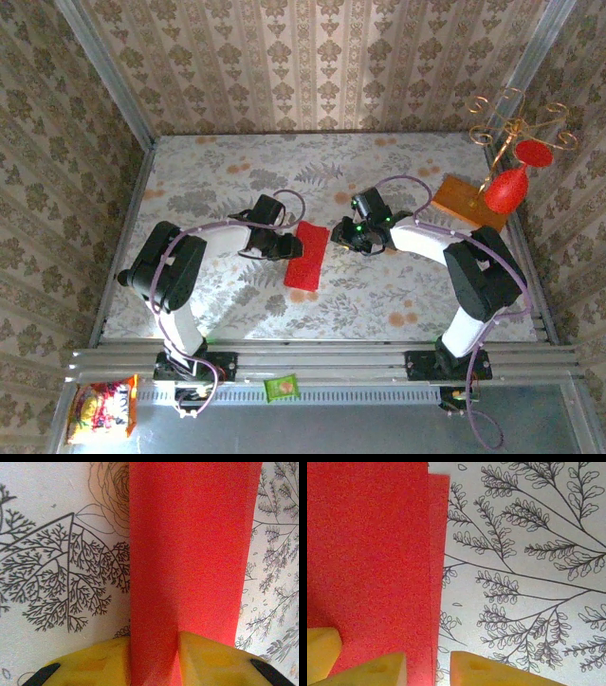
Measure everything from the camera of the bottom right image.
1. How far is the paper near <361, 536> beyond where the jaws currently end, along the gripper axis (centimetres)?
~7 centimetres.
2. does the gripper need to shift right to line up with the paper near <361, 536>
Nope.
